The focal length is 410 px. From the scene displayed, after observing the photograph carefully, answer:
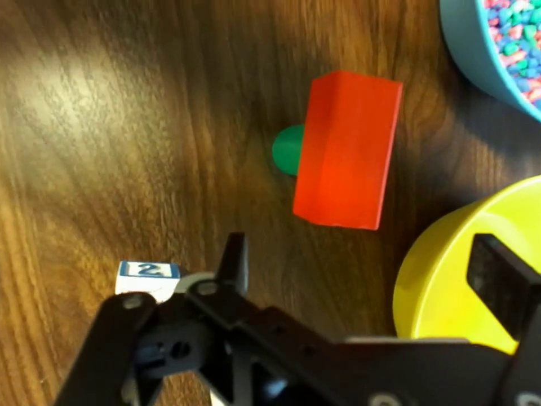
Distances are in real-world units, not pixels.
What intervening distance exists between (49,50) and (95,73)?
0.023 metres

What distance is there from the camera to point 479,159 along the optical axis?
28.7cm

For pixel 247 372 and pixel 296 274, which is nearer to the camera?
pixel 247 372

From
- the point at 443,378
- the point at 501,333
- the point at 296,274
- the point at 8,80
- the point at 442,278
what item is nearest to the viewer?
the point at 443,378

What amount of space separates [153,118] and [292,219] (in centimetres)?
10.0

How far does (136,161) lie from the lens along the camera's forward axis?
0.740 ft

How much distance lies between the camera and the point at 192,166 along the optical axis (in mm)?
234

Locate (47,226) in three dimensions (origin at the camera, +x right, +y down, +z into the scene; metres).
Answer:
(-0.116, 0.012, 0.218)

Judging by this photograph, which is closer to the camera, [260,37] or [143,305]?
[143,305]

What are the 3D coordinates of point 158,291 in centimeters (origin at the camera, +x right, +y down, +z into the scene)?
(-5.6, 4.4, 20.8)

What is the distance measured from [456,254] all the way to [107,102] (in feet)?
0.794

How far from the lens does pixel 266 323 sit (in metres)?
0.093

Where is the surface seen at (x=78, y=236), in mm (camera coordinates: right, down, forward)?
(-102, 18, 223)

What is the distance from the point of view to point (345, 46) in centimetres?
24.9

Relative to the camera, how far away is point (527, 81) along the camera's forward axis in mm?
243

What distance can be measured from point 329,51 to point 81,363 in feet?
0.708

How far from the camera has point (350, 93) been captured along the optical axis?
0.159m

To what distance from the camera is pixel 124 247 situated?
9.05 inches

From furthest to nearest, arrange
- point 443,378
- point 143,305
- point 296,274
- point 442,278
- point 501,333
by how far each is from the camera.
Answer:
point 501,333
point 442,278
point 296,274
point 143,305
point 443,378

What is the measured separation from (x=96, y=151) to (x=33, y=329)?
3.94 inches

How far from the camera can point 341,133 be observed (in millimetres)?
161

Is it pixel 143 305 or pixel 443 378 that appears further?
pixel 143 305

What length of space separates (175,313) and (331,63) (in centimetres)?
18.7
